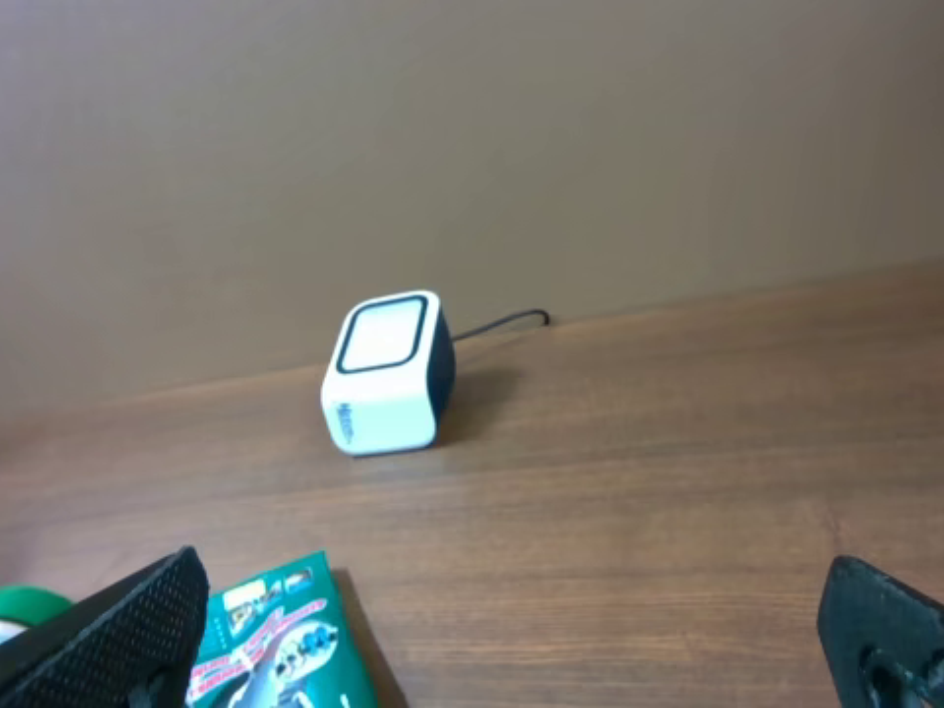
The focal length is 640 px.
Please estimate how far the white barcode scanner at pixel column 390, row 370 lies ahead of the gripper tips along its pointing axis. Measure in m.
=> I'd say 0.364 meters.
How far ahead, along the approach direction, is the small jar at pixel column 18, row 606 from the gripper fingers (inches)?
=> Something like 7.0 inches.
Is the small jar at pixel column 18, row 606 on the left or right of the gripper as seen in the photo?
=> The small jar at pixel column 18, row 606? left.
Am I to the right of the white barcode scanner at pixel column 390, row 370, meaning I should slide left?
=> Yes.
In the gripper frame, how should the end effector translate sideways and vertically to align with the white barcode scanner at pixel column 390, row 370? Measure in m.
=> Move the gripper 0.096 meters left and 0.144 meters down.
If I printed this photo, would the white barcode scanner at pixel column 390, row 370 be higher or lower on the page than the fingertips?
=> In the photo, the white barcode scanner at pixel column 390, row 370 appears higher than the fingertips.
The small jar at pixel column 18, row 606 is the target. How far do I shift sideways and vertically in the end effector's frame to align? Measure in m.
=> In gripper coordinates, pointing the fingers straight at the small jar at pixel column 18, row 606 calls for a shift of 0.267 meters left and 0.194 meters down.
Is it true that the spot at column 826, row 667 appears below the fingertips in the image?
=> Yes.
